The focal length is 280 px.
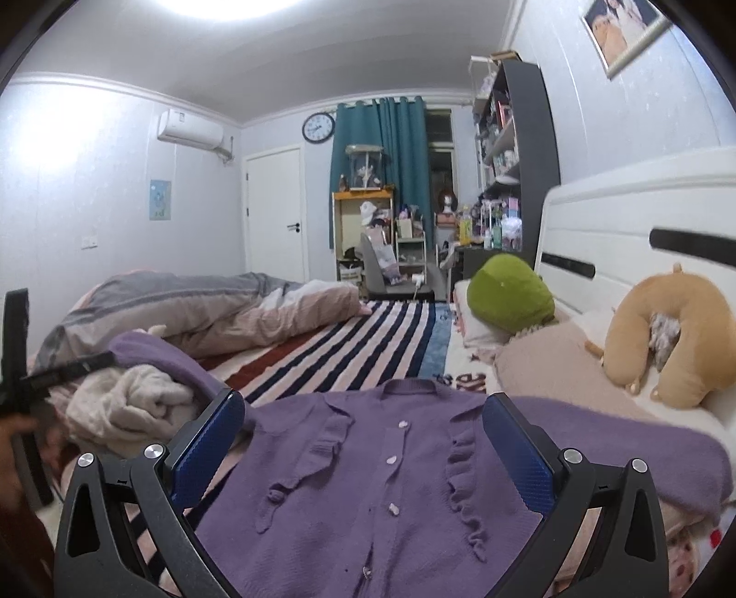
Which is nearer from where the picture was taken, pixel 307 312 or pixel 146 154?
pixel 307 312

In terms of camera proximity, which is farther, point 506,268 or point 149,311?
point 506,268

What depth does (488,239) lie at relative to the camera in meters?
1.461

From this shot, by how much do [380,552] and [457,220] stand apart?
122.63 inches

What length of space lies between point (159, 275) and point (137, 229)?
2.107 metres

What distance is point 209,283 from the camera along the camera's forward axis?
0.796 metres

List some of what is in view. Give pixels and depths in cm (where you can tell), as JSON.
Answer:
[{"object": "purple knit cardigan", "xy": [377, 479], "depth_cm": 37.7}, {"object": "striped blanket", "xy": [368, 341], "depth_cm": 99.7}, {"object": "green cushion", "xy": [508, 292], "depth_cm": 79.3}, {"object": "white headboard", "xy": [621, 230]}, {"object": "cream garment", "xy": [129, 405], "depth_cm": 29.6}, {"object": "tan neck pillow", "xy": [667, 336]}]

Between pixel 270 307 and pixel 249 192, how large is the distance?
3.157 metres

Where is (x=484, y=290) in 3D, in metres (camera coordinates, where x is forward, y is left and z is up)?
(0.899, -0.417, 0.074)

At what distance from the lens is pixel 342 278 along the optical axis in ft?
10.185

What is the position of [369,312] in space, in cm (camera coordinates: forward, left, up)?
(126.7, -3.5, 0.1)

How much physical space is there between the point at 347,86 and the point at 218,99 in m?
1.550

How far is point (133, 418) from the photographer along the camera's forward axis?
11.40 inches

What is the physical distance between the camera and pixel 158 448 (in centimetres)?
6.7

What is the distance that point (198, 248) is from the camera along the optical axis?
2.812 m

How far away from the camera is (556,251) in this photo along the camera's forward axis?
1.063 metres

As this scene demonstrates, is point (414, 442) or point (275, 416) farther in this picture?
point (275, 416)

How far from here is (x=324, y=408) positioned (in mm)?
576
